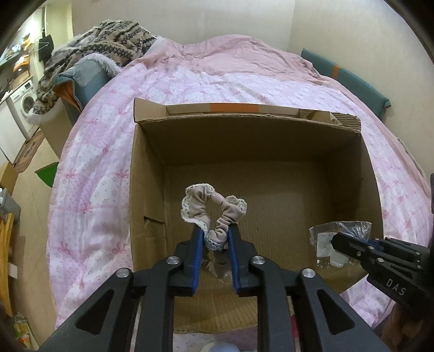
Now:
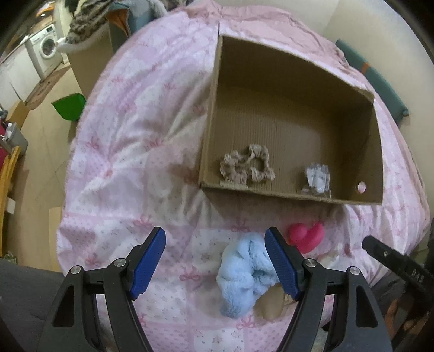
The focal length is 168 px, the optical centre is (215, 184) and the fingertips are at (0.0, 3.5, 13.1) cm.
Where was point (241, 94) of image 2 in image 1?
[194, 174]
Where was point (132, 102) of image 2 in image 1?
[88, 200]
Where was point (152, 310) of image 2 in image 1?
out of view
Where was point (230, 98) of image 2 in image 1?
[181, 184]
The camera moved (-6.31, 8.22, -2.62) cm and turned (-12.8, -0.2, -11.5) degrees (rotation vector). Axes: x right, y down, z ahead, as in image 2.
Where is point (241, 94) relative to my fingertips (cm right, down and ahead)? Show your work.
In image 1: (194, 174)
Lens distortion: too large to triangulate
Estimated depth ≈ 24.9 cm
Right of the camera ≈ 4.4 cm
Down from the camera ≈ -15.1 cm
From the fingertips = (right, down, depth) - fingertips = (4.4, -15.1, 24.9) - (0.0, 3.5, 13.1) = (4.4, -18.6, 11.8) cm
Between the fingers? no
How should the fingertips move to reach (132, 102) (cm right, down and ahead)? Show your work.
In image 1: (88, 200)
Lens distortion: too large to triangulate
Estimated depth ≈ 24.8 cm
Right of the camera ≈ -14.9 cm
Down from the camera ≈ -14.8 cm
From the fingertips = (right, down, depth) - fingertips = (-14.9, -14.8, 24.8) - (0.0, 3.5, 13.1) = (-14.9, -18.3, 11.7) cm
Between the fingers? no
